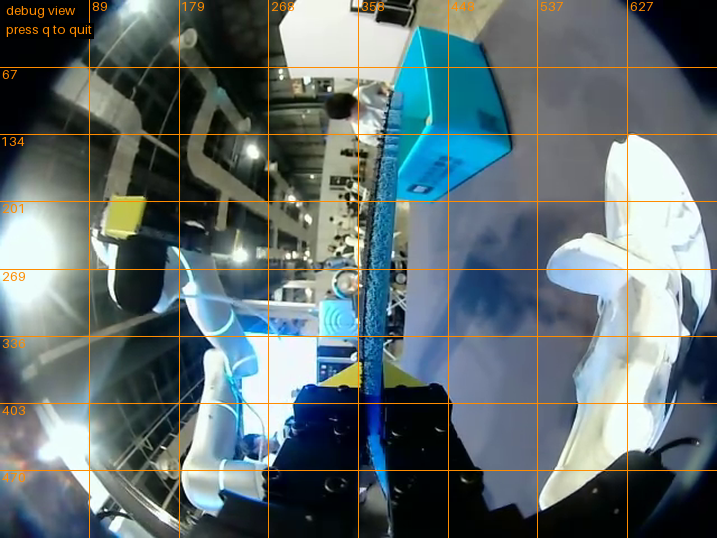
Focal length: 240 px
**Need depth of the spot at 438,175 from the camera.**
~43.4 cm

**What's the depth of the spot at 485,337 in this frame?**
~36.9 cm

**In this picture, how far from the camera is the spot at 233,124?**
~492.3 cm

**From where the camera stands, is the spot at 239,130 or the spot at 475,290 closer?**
the spot at 475,290

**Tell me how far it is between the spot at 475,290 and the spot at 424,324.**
~29.2 cm

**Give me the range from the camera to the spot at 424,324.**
~67.9 cm

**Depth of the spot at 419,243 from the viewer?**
~74.3 cm

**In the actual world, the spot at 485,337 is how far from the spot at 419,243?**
~43.2 cm

